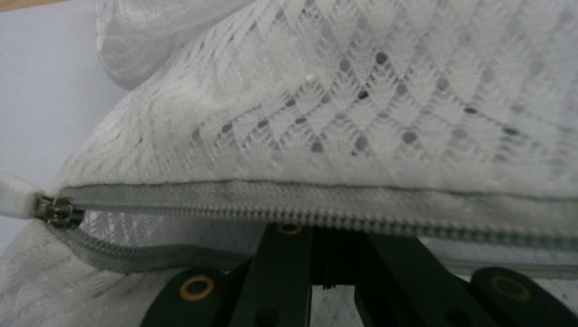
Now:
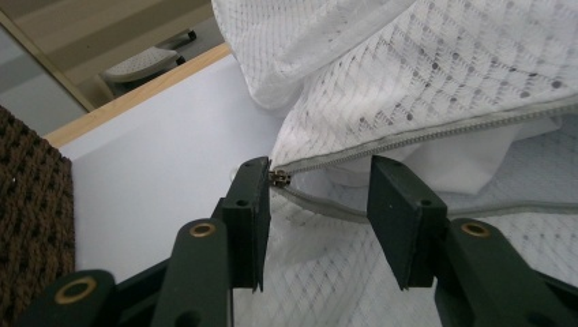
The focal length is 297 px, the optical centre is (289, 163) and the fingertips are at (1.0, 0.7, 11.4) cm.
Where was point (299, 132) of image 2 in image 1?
[124, 130]
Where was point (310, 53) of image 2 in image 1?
[177, 1]
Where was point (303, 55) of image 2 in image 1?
[168, 1]
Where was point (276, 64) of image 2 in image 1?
[120, 5]
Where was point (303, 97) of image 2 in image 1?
[162, 72]
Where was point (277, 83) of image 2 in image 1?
[120, 38]
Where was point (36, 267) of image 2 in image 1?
out of view
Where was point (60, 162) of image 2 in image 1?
out of view
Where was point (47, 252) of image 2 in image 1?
out of view
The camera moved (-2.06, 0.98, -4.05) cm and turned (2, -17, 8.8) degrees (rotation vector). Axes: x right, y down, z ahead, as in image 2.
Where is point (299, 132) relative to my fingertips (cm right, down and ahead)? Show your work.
In image 1: (124, 130)
Lens distortion: small
Without the rotation = (124, 130) rotated by (-2, 17, -8.8) degrees = (224, 160)
Parallax in x = 224 − 299 = -75 px
Pixels from centre = 224 − 289 = -65 px
Depth = (focal length × move right − pixels from centre × move ahead) ÷ parallax = (297 × (-2.06) − (-65) × (-4.05)) ÷ (-75) = (-611.82 − 263.25) ÷ (-75) = -875.07 ÷ (-75) = 11.7 cm
Right of the camera = (x − centre x) × depth ÷ focal length = (299 − 289) × 11.7 ÷ 297 = 0.4 cm
Down from the camera = (y − centre y) × depth ÷ focal length = (132 − 163) × 11.7 ÷ 297 = -1.2 cm
Offset = (right, down, depth) − fingertips = (0.4, -1.2, 11.7) − (1.0, 0.7, 11.4) = (-0.6, -1.9, 0.3) cm
Between the fingers? maybe
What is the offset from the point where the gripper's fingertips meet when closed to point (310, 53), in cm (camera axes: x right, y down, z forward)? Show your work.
In image 1: (177, 1)
Lens distortion: small
Without the rotation = (177, 1) rotated by (-2, 17, -8.8) degrees = (251, 36)
Parallax in x = 251 − 310 = -59 px
Pixels from centre = 251 − 289 = -38 px
Depth = (focal length × move right − pixels from centre × move ahead) ÷ parallax = (297 × (-2.06) − (-38) × (-4.05)) ÷ (-59) = (-611.82 − 153.9) ÷ (-59) = -765.72 ÷ (-59) = 13.0 cm
Right of the camera = (x − centre x) × depth ÷ focal length = (310 − 289) × 13.0 ÷ 297 = 0.9 cm
Down from the camera = (y − centre y) × depth ÷ focal length = (53 − 163) × 13.0 ÷ 297 = -4.8 cm
Offset = (right, down, depth) − fingertips = (0.9, -4.8, 13.0) − (1.0, 0.7, 11.4) = (-0.1, -5.5, 1.6) cm
Between the fingers? no
